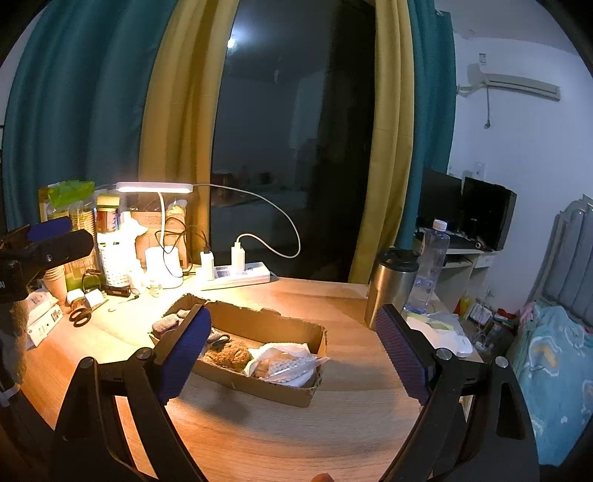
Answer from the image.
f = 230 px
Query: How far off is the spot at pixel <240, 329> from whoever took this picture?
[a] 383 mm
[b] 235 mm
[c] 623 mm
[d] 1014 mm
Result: [a]
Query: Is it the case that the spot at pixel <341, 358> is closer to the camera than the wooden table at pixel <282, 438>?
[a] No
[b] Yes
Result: [a]
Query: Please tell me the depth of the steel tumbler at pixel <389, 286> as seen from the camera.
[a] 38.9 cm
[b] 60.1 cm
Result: [a]
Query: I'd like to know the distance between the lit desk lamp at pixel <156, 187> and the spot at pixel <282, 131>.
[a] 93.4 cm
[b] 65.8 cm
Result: [b]
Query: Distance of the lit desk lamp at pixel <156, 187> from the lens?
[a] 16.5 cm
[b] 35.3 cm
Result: [b]
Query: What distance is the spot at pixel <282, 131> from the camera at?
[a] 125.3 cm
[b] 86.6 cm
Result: [b]
